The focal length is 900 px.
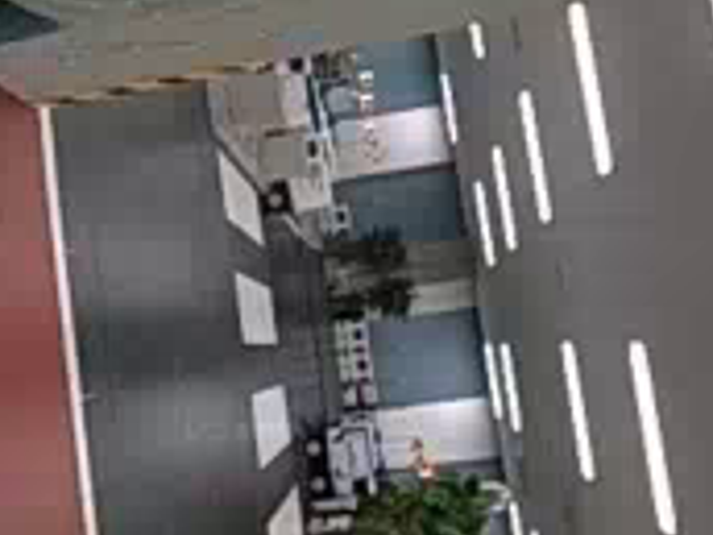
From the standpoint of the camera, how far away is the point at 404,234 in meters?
10.535

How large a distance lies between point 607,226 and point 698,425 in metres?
1.846

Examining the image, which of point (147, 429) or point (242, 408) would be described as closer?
point (147, 429)

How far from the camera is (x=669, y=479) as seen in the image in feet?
20.133

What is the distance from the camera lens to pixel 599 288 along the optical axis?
7.352 meters

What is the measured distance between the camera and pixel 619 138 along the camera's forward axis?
6.173m

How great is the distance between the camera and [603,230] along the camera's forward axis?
702.4 cm

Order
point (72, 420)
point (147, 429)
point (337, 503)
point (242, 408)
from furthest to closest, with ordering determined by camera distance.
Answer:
point (337, 503), point (242, 408), point (147, 429), point (72, 420)

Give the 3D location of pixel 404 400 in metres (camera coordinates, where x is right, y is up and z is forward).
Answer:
(0.499, -1.519, 10.495)

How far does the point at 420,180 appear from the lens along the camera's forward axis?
10.512 metres

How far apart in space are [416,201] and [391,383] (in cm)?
210.8

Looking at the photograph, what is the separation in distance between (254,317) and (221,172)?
48.95 inches

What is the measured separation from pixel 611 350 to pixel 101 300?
4774 mm

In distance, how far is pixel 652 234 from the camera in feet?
19.040

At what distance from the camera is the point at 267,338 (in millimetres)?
7836

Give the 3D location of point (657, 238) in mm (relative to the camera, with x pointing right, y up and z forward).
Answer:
(1779, 175, 5760)

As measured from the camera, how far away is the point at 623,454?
23.920ft

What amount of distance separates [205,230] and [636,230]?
279.2 cm

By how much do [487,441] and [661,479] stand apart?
4.344 m

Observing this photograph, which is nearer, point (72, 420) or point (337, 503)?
point (72, 420)

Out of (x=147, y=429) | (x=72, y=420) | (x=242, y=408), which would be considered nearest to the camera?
(x=72, y=420)

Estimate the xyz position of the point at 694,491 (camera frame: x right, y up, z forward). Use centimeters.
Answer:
(198.5, -134.3, 572.4)
